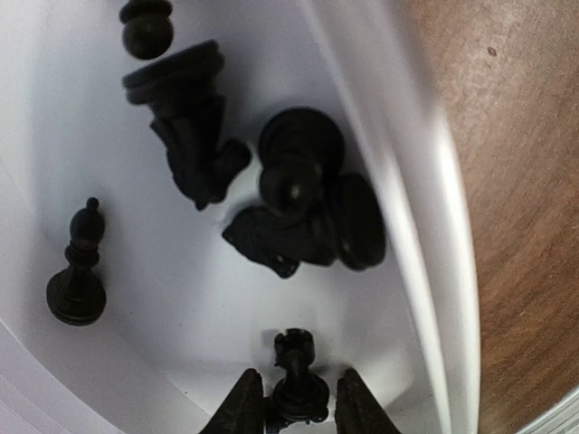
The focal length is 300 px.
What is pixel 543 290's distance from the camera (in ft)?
0.241

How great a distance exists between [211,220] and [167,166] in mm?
16

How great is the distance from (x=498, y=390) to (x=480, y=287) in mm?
73

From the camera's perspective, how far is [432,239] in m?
0.068

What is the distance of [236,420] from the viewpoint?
6.1cm

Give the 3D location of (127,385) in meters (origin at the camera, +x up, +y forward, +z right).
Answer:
(-0.059, 0.090, -0.063)

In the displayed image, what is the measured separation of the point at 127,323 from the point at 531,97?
5.31 inches

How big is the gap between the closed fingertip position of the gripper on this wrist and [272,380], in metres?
0.011

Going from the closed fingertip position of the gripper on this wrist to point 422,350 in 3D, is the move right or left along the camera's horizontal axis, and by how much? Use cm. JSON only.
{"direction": "right", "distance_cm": 3.8}

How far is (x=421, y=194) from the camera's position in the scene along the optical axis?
0.063 meters

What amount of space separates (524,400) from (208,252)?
0.541ft

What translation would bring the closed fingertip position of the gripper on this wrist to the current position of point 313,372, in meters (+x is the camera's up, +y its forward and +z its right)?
(0.004, 0.000, 0.004)

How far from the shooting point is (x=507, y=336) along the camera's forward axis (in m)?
0.084

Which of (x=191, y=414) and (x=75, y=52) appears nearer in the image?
(x=75, y=52)

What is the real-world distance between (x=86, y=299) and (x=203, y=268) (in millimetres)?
41

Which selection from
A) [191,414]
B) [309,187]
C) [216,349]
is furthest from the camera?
[191,414]

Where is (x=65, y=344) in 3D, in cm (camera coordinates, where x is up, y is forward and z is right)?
(-3.8, 7.4, -7.5)

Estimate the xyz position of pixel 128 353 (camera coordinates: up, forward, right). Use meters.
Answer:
(-0.049, 0.097, -0.065)

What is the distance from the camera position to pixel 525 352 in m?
0.089

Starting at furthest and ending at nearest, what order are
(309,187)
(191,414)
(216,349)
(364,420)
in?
(191,414)
(216,349)
(364,420)
(309,187)

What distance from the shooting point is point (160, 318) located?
3.48 inches

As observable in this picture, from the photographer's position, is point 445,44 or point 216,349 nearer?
point 445,44

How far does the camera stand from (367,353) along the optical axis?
3.39 inches

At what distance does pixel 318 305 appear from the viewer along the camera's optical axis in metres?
0.077

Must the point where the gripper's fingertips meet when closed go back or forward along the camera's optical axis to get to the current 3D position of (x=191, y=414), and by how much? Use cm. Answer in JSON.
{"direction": "forward", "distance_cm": 2.0}

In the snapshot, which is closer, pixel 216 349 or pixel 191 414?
pixel 216 349
